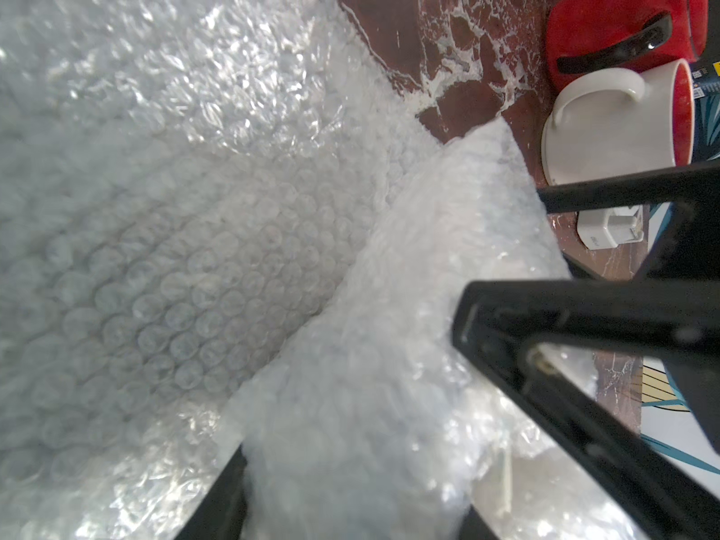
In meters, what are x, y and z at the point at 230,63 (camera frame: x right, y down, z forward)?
(-0.051, -0.075, 0.113)

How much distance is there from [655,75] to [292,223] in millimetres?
285

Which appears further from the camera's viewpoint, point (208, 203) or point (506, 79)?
point (506, 79)

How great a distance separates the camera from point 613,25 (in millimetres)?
247

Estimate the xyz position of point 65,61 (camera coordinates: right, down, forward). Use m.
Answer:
(-0.089, -0.059, 0.083)

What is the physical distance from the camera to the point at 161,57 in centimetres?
9.8

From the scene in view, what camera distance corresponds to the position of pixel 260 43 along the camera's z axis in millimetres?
120

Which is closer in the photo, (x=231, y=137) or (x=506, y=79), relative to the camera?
(x=231, y=137)

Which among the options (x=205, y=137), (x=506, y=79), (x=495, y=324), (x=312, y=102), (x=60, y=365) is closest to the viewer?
(x=495, y=324)

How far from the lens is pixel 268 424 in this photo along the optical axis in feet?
0.27

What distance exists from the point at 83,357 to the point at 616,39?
1.224ft

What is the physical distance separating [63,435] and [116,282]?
0.05 meters

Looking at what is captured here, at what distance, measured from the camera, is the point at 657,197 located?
0.11 m

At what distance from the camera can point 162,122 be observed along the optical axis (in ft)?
0.33

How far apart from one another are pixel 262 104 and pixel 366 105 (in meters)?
0.06

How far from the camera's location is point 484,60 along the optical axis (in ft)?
0.77

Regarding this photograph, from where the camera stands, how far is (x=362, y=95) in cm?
16.0

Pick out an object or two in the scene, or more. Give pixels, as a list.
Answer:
- folded bubble wrap (438, 225)
